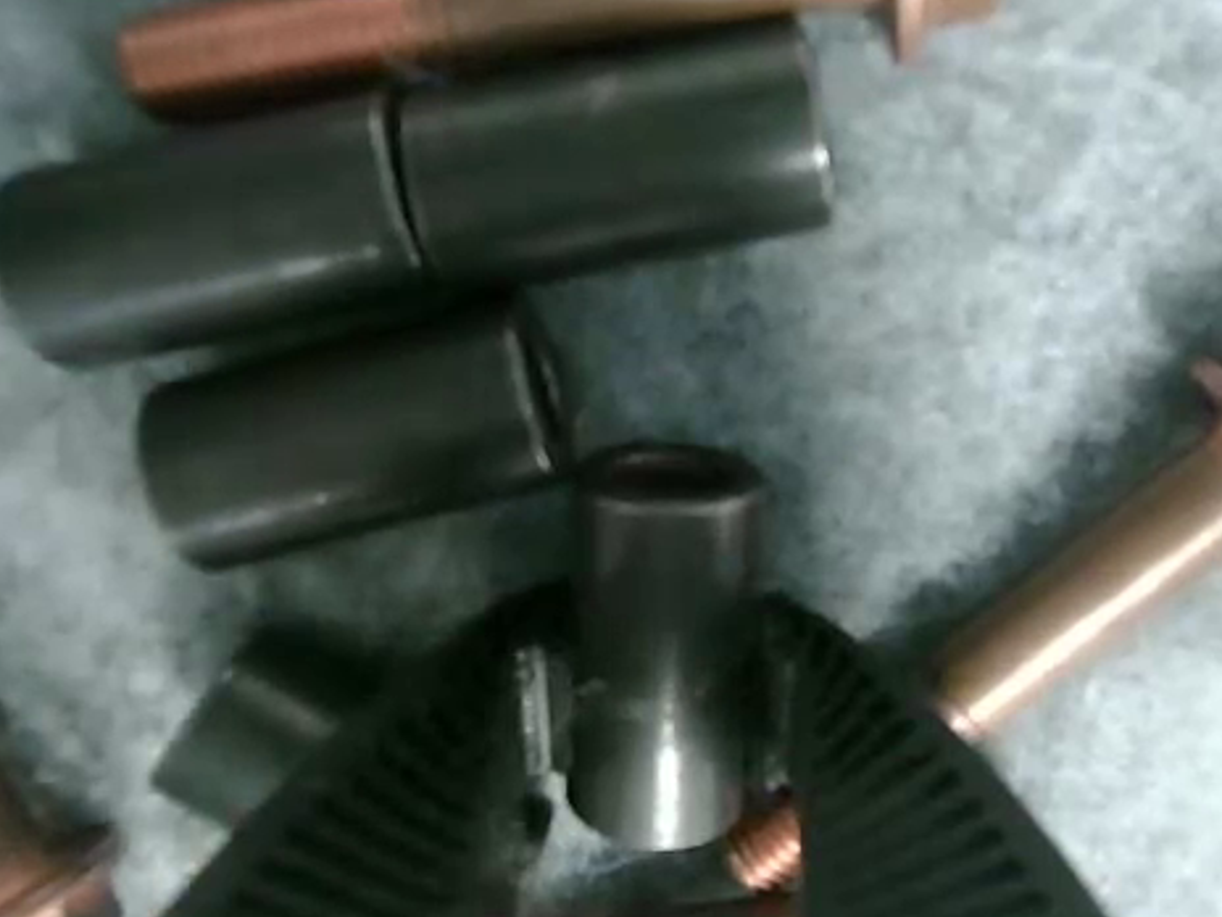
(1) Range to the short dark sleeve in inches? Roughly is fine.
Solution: 4 inches
